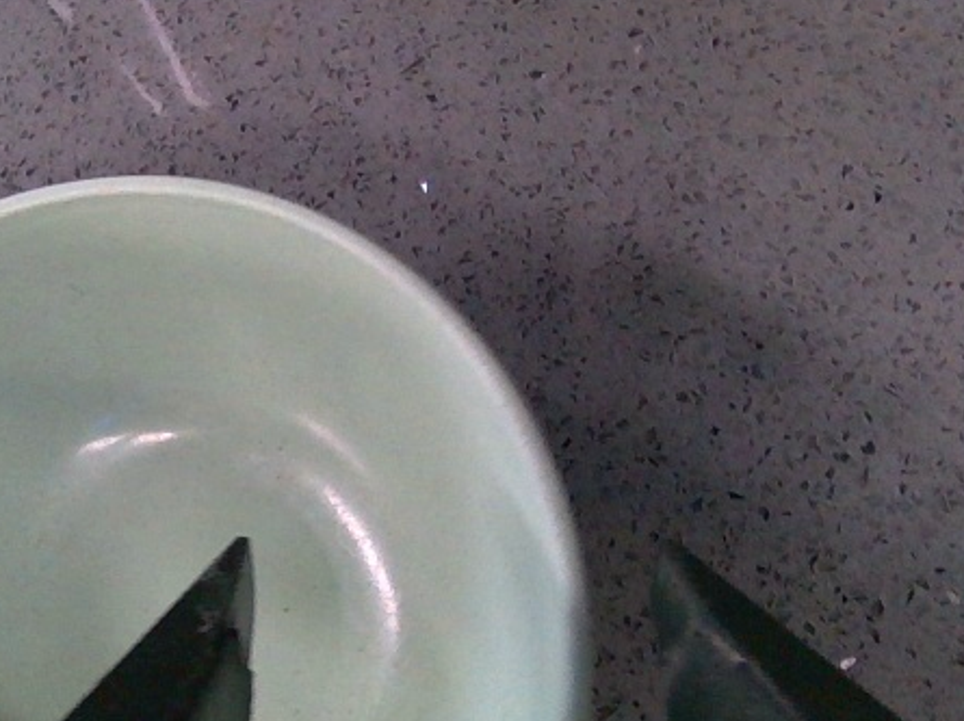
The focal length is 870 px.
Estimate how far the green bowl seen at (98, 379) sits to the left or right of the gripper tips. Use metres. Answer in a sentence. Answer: That's 0.058 m to the left.
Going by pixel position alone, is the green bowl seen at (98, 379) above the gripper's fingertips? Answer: Yes.
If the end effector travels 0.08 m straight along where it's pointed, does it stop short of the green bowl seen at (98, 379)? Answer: no
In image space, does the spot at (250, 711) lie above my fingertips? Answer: No.
